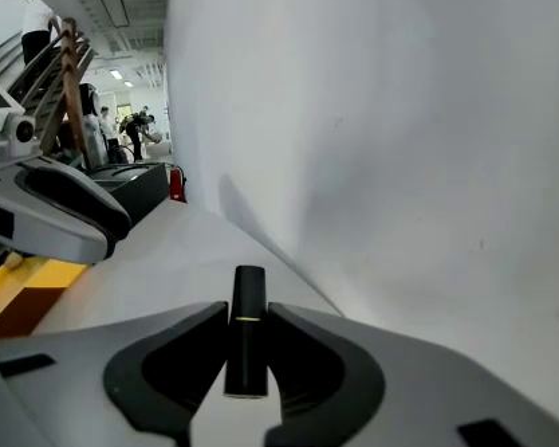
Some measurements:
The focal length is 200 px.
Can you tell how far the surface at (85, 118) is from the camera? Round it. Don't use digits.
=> One hundred sixty-six centimetres
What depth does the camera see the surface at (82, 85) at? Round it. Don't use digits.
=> One hundred eighty centimetres
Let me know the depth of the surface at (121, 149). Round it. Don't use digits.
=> Two hundred sixty-nine centimetres
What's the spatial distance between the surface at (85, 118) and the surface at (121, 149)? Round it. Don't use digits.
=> One hundred six centimetres
